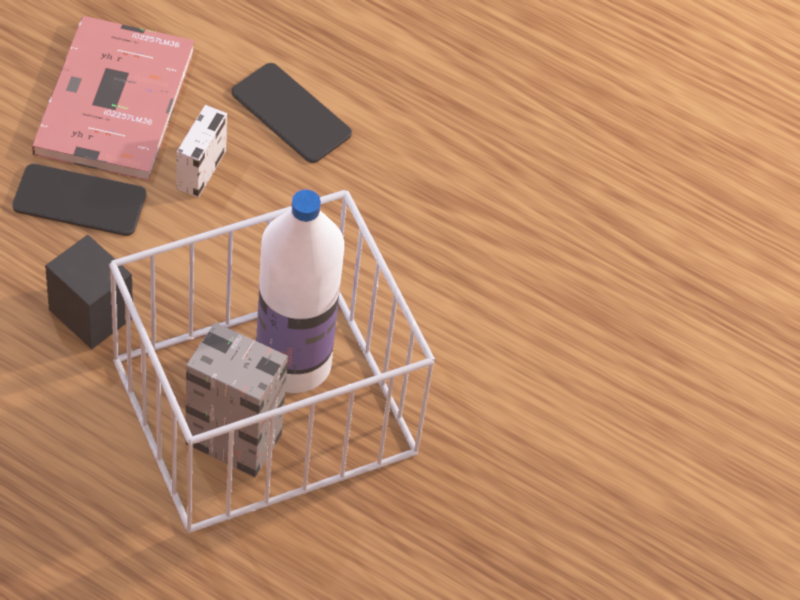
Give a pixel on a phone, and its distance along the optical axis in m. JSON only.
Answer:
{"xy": [79, 199], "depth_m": 2.736}

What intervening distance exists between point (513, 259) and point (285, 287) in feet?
1.303

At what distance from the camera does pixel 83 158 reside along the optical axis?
108.80 inches

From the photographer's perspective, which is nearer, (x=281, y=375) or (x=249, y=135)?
(x=281, y=375)

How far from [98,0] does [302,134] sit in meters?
0.333

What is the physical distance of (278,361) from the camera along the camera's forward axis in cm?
244.6

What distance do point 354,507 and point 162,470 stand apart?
0.708 ft

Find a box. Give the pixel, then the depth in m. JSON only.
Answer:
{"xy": [234, 395], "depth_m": 2.435}

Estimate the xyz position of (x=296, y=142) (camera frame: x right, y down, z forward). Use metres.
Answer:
(-0.126, -0.192, 2.809)

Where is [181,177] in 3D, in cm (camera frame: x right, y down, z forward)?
(-26.0, -14.6, 274.1)

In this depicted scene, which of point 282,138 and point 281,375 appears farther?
point 282,138

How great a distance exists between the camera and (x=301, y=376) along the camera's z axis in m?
2.593

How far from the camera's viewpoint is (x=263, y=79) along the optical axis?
2859 mm

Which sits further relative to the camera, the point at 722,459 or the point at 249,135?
the point at 249,135

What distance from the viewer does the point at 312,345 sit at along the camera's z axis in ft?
8.349

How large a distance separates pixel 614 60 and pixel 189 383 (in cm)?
79.1

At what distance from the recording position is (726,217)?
2.809 m

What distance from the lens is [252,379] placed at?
243.1 centimetres

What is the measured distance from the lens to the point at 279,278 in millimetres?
2440
